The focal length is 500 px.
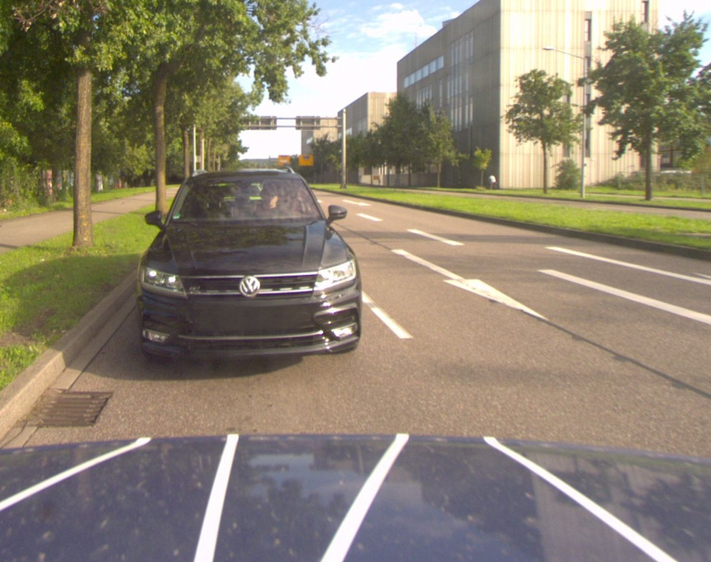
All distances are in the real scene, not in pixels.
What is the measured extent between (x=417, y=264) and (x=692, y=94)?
28.1 meters

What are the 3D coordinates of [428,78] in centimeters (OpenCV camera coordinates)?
(1118, -3217, 8037)

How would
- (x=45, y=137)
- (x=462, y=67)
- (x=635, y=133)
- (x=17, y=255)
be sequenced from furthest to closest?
(x=462, y=67)
(x=635, y=133)
(x=45, y=137)
(x=17, y=255)

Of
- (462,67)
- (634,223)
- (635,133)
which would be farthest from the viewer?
(462,67)

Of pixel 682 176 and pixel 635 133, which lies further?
pixel 682 176

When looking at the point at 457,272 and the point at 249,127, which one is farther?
the point at 249,127

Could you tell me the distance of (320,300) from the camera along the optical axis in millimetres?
4023

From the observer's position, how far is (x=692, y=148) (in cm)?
2944

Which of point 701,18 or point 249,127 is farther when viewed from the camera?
point 249,127

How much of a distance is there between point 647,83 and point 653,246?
74.8 feet

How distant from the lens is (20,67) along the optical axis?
9.45 meters

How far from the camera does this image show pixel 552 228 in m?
14.0

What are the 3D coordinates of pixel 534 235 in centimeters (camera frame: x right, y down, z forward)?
(427, -129, 1417)

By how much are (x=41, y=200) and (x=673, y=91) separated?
34.6 m

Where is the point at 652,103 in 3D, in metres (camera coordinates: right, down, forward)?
(16.01, -10.20, 31.49)

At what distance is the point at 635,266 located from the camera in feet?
32.4

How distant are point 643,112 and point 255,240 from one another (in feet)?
102

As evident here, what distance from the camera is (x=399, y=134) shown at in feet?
216

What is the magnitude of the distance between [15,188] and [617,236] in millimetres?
17919

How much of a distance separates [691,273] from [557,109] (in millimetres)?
34384

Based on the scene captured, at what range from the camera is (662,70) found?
32212 millimetres

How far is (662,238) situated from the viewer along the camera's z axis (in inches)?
489

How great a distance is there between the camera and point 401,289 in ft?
25.2
